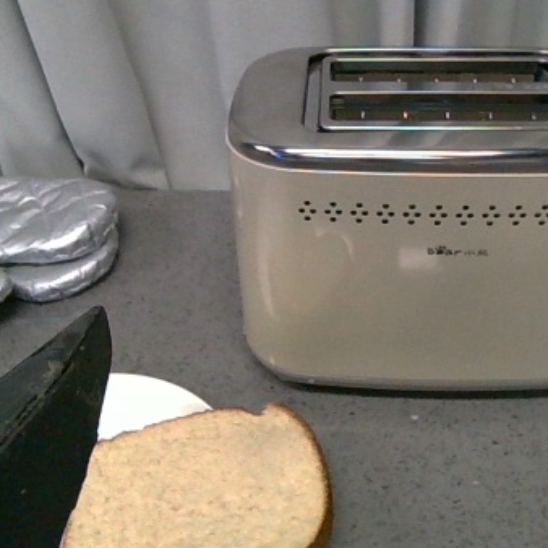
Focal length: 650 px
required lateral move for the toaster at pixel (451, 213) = Right
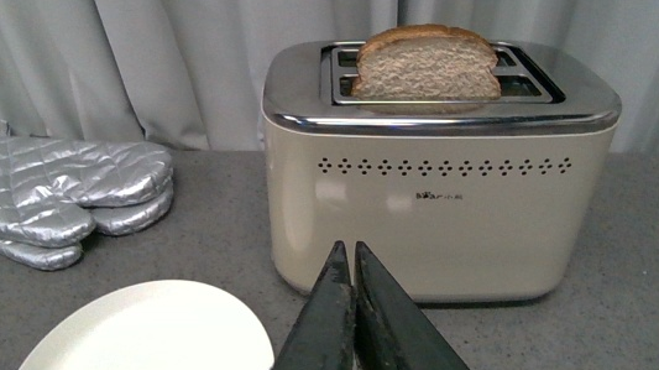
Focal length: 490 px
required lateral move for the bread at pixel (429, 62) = Right
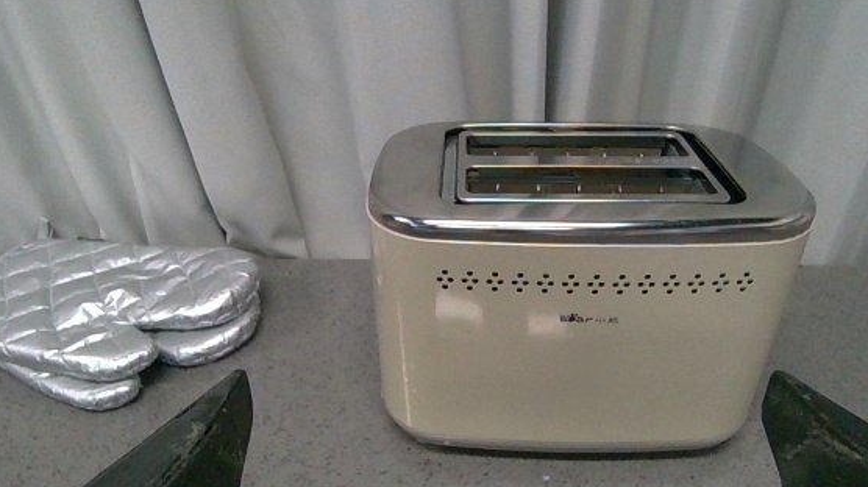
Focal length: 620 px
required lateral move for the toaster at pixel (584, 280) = Right
